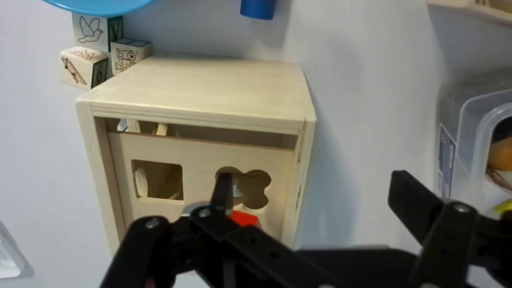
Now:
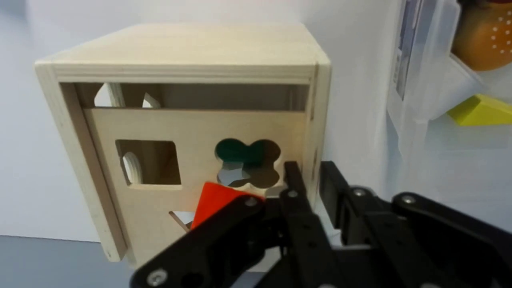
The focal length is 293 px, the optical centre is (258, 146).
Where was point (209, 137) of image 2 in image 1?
moved
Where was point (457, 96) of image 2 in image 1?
[494, 203]
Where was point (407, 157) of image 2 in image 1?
hidden
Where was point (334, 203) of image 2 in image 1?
on the gripper
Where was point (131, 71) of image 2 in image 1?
moved
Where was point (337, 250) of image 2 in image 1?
on the gripper
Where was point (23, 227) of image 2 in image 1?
out of view
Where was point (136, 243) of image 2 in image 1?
out of view
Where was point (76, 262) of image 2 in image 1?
out of view
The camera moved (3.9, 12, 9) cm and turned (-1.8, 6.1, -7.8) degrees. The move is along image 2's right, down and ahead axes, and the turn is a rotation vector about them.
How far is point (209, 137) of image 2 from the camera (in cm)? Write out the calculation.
In image 1: it moved, so can't triangulate
Depth ≈ 16.1 cm
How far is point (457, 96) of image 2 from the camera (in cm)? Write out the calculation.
In image 1: (494, 203)
Lens distortion: small
With the camera's turn undone = (494, 203) rotated by (1.8, -6.1, 7.8) degrees = (437, 217)
Disparity in y = 217 - 96 = 121 px
Pixels from centre = 217 - 146 = 71 px
Depth = (focal length · move down - pixels from centre · move ahead) / disparity = (293 · 12 - 71 · 9) / 121 = (3516 - 639) / 121 = 2877 / 121 = 23.8 cm
